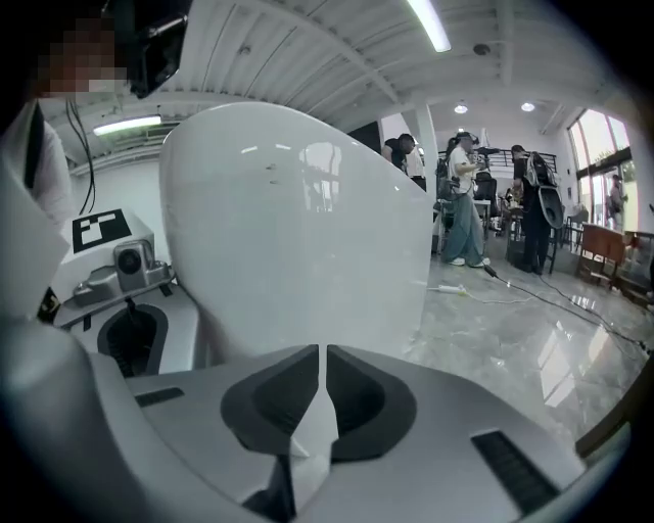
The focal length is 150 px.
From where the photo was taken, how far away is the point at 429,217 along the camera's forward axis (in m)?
0.497

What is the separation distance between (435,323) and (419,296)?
0.278 meters

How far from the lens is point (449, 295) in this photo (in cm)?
86.8

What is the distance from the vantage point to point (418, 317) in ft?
1.921

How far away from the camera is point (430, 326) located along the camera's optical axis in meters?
0.631

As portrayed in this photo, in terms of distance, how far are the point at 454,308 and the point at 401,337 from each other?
22.67 inches

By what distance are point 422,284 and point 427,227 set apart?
21.8cm

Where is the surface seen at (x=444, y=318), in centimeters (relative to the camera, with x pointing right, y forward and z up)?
(61.8, 66.7, -26.7)

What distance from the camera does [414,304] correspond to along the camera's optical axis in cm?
48.8

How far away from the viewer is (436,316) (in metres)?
0.695

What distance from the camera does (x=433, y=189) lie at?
2001mm

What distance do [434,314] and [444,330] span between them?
5.63 inches

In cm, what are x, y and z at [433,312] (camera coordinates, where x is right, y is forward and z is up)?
(60.1, 73.6, -25.0)

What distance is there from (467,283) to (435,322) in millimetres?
714

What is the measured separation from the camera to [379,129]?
95.81 inches

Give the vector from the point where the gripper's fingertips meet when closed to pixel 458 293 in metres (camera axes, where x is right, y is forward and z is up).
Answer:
(0.917, 0.751, -0.130)

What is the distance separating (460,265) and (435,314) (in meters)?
1.244

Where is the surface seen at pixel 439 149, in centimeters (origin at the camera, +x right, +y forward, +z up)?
(534.2, 517.3, 547.5)

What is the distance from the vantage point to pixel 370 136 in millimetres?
2862
